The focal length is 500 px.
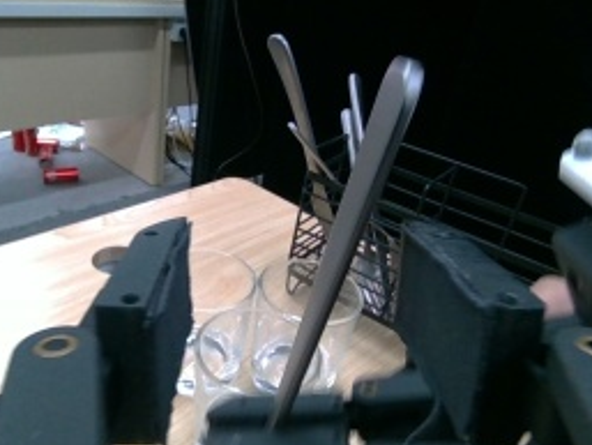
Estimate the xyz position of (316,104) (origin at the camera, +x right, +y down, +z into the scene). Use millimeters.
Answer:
(58, -351, 1512)

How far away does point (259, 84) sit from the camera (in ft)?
5.192

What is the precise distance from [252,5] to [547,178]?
0.915 m

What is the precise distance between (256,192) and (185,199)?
0.099m

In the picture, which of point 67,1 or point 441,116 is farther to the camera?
point 67,1

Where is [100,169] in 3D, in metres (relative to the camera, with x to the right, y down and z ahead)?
(-0.869, -0.236, 2.148)

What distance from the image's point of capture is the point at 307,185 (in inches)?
16.88

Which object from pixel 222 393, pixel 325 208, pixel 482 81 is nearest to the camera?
pixel 222 393

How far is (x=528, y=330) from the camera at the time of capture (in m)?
0.074

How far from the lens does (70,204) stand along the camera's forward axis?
6.028ft

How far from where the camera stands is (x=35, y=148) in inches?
84.92

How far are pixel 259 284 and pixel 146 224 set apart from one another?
0.254 metres

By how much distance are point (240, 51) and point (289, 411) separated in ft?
4.940

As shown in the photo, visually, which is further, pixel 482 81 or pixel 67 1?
pixel 67 1

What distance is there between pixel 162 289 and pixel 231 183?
0.603m

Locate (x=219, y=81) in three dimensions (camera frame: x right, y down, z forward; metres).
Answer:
(-0.238, -0.434, 1.535)

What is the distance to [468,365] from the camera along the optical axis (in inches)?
3.08

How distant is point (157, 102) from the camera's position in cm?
194.0

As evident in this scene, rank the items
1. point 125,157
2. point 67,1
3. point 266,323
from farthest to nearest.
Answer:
point 125,157 → point 67,1 → point 266,323

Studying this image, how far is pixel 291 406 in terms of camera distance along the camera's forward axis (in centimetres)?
13.5

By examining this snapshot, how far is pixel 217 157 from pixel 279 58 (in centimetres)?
133.7

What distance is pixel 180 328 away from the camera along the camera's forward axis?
0.088 m

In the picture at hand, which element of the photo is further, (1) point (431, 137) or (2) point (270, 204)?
(1) point (431, 137)
